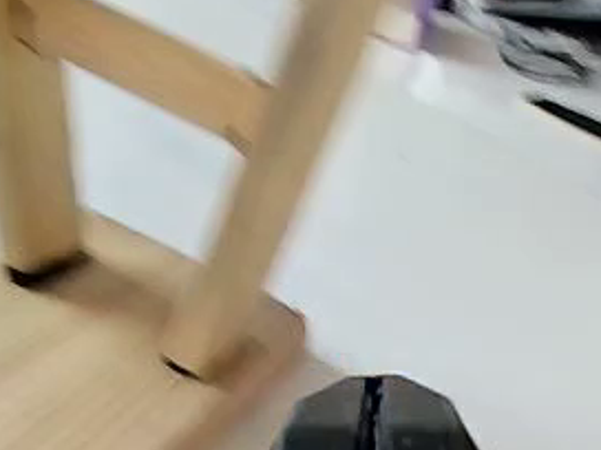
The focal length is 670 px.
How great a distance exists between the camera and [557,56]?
0.787m

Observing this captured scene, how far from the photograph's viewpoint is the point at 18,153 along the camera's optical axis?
0.267 m

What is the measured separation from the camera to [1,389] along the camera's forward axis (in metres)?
0.243

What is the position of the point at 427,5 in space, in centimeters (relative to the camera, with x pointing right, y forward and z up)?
(13.2, 72.6, 21.9)

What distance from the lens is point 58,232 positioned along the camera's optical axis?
29.1cm

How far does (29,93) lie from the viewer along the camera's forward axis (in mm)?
259

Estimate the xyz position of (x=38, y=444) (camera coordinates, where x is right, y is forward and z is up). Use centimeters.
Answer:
(-8.5, 22.4, -7.2)

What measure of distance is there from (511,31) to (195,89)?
0.701m

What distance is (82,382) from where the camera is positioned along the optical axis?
24.9cm

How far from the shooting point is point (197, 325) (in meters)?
0.249

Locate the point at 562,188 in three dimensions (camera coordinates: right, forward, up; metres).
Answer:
(0.203, 0.515, 0.030)

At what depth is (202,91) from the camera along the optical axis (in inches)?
8.86

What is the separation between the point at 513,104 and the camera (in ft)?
2.102

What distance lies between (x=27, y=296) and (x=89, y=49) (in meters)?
0.103
